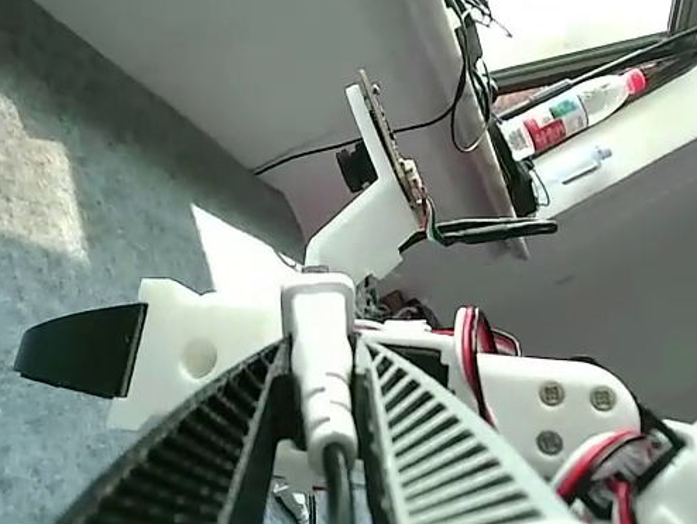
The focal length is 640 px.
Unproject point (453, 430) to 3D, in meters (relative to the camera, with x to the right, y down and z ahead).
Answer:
(0.016, 0.026, 0.098)

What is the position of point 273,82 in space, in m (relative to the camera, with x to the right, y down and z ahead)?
(-0.079, -0.188, 0.670)

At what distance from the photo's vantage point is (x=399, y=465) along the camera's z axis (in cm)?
9.1

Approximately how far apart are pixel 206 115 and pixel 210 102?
1.8 centimetres

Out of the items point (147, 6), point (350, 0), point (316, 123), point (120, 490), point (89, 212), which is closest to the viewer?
point (120, 490)

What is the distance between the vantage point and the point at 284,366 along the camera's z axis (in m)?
0.120

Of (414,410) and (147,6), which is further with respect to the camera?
(147,6)

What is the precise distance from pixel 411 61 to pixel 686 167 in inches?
27.13

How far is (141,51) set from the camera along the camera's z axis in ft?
1.868

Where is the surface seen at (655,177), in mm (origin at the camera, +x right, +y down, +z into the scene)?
(547, -151, 1148)

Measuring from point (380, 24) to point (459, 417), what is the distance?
0.617 meters

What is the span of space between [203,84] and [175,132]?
10.5cm

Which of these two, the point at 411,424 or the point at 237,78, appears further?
the point at 237,78

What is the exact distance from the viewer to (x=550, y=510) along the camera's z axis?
82 mm

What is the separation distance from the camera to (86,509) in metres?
0.082

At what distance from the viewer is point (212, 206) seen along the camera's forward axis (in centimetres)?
53.8

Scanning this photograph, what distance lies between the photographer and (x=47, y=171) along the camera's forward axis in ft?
1.128

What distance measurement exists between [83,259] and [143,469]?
0.887ft

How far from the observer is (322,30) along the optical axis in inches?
24.96

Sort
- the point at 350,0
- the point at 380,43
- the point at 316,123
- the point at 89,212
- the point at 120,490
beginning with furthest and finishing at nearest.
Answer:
the point at 316,123, the point at 380,43, the point at 350,0, the point at 89,212, the point at 120,490

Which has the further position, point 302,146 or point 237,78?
point 302,146

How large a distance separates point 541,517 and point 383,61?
67.4 centimetres

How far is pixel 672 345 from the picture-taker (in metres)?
1.401
